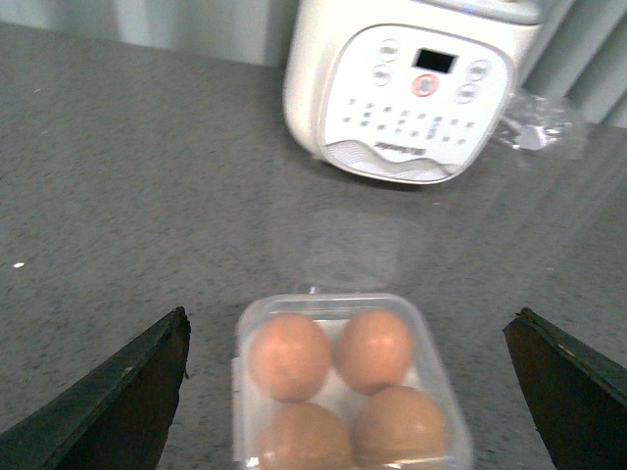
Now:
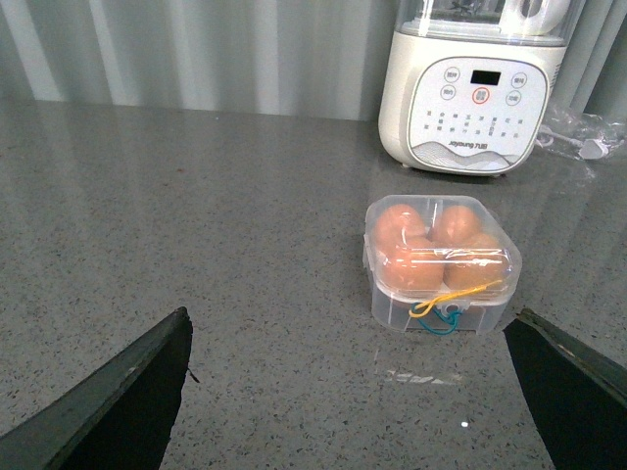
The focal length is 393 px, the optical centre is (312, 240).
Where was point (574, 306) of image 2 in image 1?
[514, 430]
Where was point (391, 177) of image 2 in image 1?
[296, 179]
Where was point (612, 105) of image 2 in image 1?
[554, 79]
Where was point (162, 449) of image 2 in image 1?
on the gripper
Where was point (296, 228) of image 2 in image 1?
[140, 297]
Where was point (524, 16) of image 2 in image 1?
out of view
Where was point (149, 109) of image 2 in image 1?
out of view
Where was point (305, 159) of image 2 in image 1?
[177, 138]
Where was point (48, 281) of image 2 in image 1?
out of view
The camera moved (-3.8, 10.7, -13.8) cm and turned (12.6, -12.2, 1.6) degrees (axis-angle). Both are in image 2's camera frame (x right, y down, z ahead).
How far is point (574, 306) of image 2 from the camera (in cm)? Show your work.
Same point in image 1: (514, 430)
Lens distortion: small
With the camera's turn undone = (514, 430) rotated by (-12.6, 12.2, -1.6) degrees = (692, 589)
Disparity in y = 589 - 306 = 283 px
Pixels from centre = 589 - 240 = 349 px
Depth = (focal length · move down - pixels from centre · move ahead) / disparity = (393 · 10.7 - 349 · (-13.8)) / 283 = (4205.1 - (-4816.2)) / 283 = 9021.3 / 283 = 31.9 cm
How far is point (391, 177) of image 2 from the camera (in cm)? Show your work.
Same point in image 1: (296, 179)
Lens distortion: small
With the camera's turn undone = (296, 179) rotated by (-12.6, 12.2, -1.6) degrees = (380, 265)
Disparity in y = 265 - 177 = 88 px
Pixels from centre = 265 - 240 = 25 px
Depth = (focal length · move down - pixels from centre · move ahead) / disparity = (393 · 10.7 - 25 · (-13.8)) / 88 = (4205.1 - (-345)) / 88 = 4550.1 / 88 = 51.7 cm
